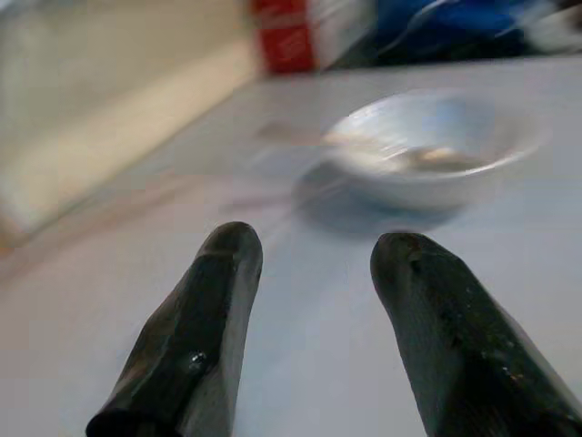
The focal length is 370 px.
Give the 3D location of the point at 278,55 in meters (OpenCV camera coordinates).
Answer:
(-0.026, -0.341, 0.780)

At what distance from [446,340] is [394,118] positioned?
0.305 metres

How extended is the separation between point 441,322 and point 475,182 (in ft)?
0.702

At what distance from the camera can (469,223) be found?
24.4 centimetres

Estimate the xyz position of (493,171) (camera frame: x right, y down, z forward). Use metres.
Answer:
(0.137, -0.030, 0.248)

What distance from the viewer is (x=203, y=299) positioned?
65 millimetres

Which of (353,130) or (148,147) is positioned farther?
(148,147)

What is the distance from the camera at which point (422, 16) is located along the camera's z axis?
2.214 feet

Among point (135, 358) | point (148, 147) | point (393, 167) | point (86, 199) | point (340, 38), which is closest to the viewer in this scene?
point (135, 358)

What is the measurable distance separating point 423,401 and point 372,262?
0.038 metres

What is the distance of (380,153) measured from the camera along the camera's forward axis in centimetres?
33.1

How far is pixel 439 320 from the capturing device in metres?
0.067

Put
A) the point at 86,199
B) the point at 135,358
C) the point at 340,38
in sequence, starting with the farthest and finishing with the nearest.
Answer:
the point at 340,38, the point at 86,199, the point at 135,358

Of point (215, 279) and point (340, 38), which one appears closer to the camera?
point (215, 279)

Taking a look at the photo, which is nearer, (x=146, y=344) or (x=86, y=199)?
(x=146, y=344)

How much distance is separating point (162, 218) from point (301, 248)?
15.6cm

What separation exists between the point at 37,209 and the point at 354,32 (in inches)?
29.68

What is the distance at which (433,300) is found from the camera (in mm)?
69

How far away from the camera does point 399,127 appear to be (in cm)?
33.7

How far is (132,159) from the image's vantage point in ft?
1.749

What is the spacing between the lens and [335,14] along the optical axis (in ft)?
2.583

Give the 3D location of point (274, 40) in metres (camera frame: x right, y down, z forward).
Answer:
(-0.035, -0.367, 0.769)
